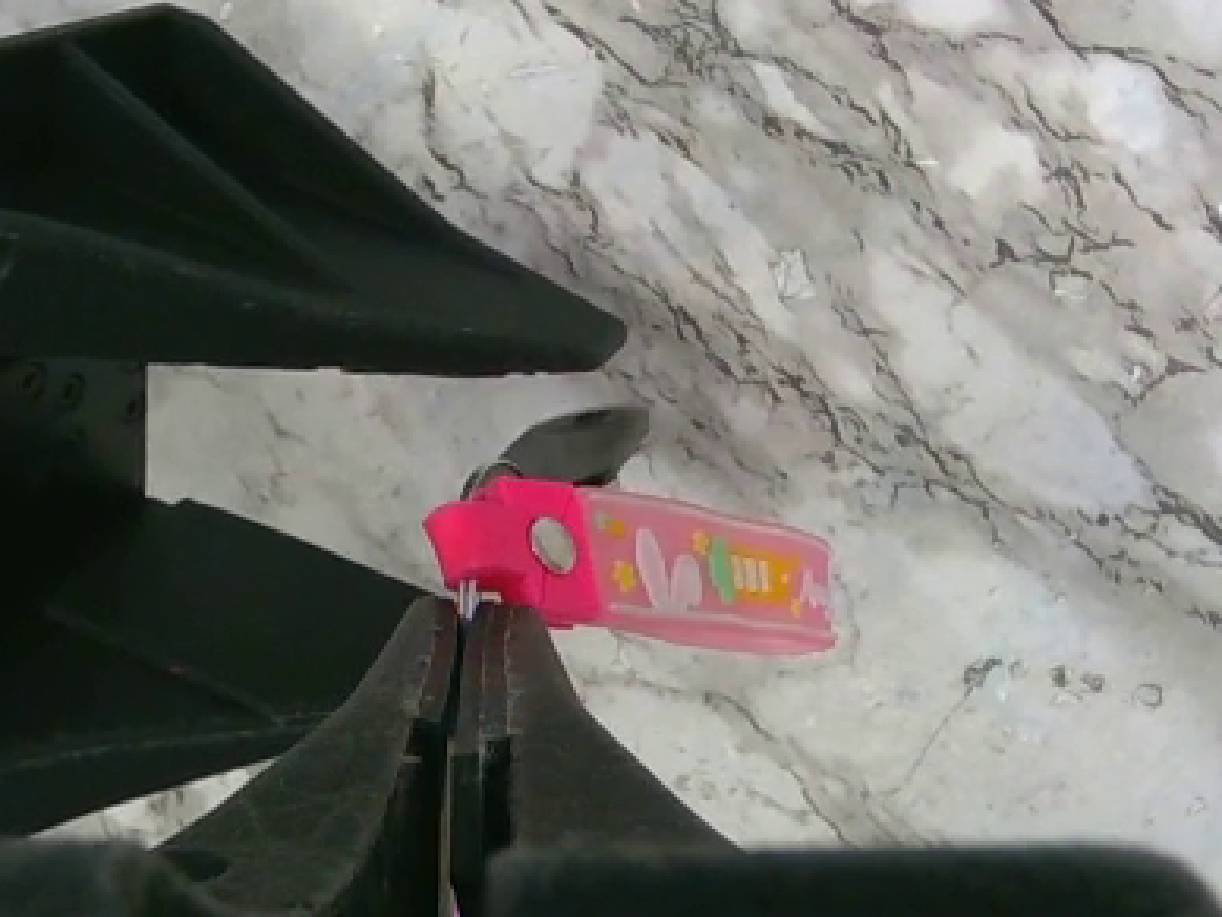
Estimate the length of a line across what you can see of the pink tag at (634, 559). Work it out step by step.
Real size ≈ 1.9 cm
Opposite edges: (624, 632), (643, 494)
Size in pixels = √((643 − 624)² + (632 − 494)²) = 139 px
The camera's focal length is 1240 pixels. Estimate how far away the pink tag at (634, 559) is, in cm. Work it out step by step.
Distance = focal length × real size / size in pixels = 1240 × 1.9 / 139 = 16.9 cm
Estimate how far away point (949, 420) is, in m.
0.266
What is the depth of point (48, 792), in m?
0.168
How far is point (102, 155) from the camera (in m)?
0.158
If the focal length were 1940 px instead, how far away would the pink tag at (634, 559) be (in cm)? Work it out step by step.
Distance = focal length × real size / size in pixels = 1940 × 1.9 / 139 = 26.5 cm
